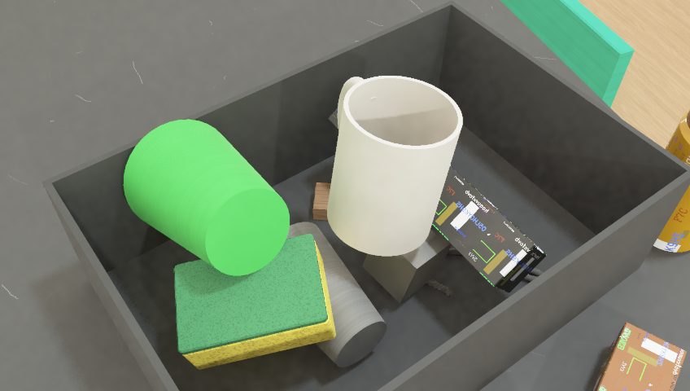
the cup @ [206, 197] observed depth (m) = 0.431
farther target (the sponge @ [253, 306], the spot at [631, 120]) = spot at [631, 120]
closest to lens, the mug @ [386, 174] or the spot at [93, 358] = mug @ [386, 174]
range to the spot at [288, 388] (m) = 0.500
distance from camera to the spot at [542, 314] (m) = 0.475
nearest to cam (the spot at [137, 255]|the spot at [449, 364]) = spot at [449, 364]
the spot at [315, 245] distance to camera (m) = 0.469
